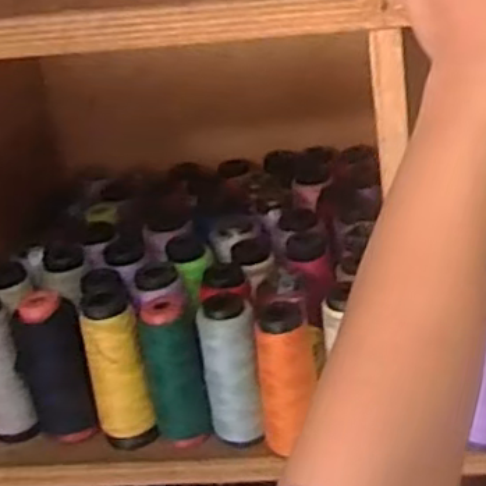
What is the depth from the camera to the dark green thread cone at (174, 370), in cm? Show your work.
Edge pixels: (160, 296), (187, 444)
Actual span across the view: about 10.9 cm
Span in the image = sqrt((187 - 160)^2 + (444 - 296)^2) = 150 px
Focal length: about 810 px
Depth = focal length * actual span / span in the image = 810 * 10.9 / 150 = 58.9 cm
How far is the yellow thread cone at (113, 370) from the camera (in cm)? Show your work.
Edge pixels: (101, 290), (133, 447)
Actual span across the view: about 11.9 cm
Span in the image = sqrt((133 - 101)^2 + (447 - 290)^2) = 160 px
Depth = focal length * actual span / span in the image = 810 * 11.9 / 160 = 60.2 cm
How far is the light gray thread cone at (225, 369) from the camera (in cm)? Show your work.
Edge pixels: (221, 294), (236, 445)
Actual span across the view: about 10.9 cm
Span in the image = sqrt((236 - 221)^2 + (445 - 294)^2) = 152 px
Depth = focal length * actual span / span in the image = 810 * 10.9 / 152 = 58.1 cm
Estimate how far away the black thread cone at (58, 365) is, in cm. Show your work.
Edge pixels: (37, 289), (67, 441)
Actual span across the view: about 11.6 cm
Span in the image = sqrt((67 - 37)^2 + (441 - 289)^2) = 155 px
Depth = focal length * actual span / span in the image = 810 * 11.6 / 155 = 60.6 cm
